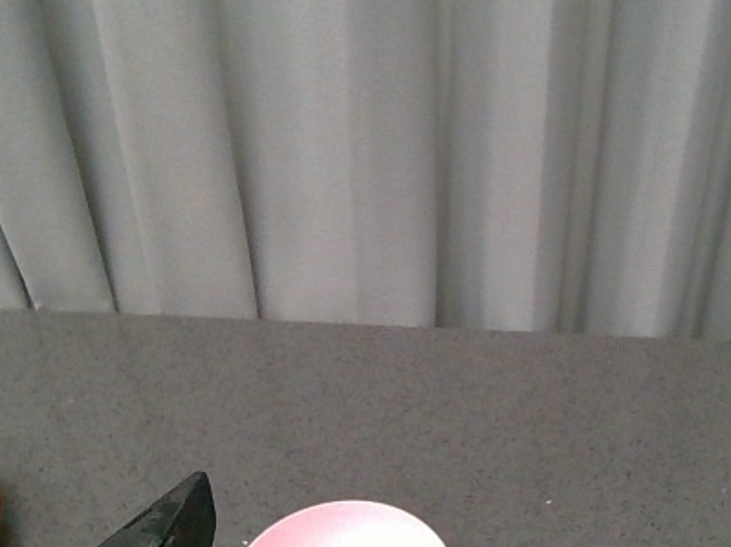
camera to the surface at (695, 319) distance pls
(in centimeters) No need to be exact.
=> 72 centimeters
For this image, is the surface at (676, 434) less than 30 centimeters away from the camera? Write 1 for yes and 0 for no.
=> 0
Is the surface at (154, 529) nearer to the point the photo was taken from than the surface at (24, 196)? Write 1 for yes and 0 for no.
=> 1
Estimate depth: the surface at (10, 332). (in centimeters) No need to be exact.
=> 73 centimeters
